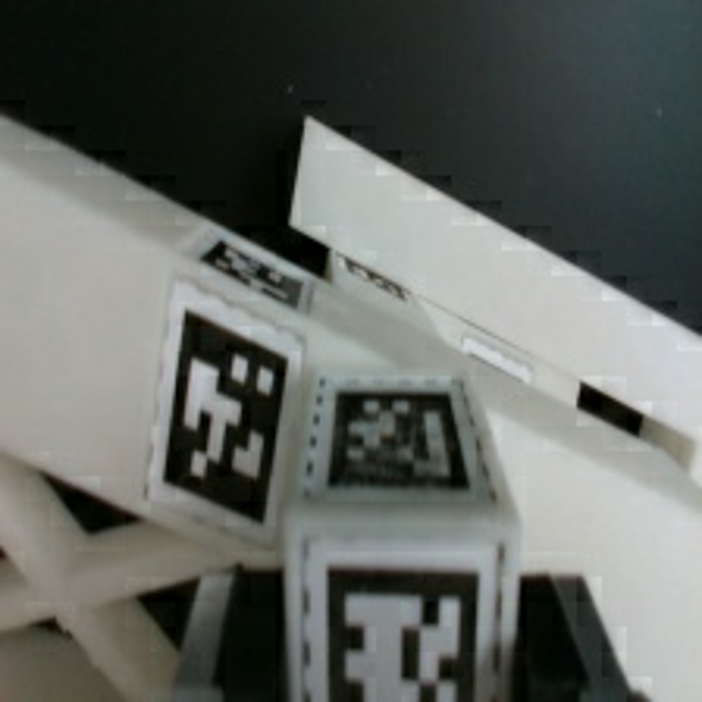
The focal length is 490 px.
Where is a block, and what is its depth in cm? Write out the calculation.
Location: (402, 528)
Endpoints: (286, 539), (518, 539)
Apparent size = 518 - 286 = 232 px
Physical size: about 3.2 cm
Distance = focal length * physical size / apparent size = 490 * 3.2 / 232 = 6.8 cm
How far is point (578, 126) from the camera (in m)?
0.189
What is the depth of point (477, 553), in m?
0.068
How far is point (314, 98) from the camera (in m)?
0.184
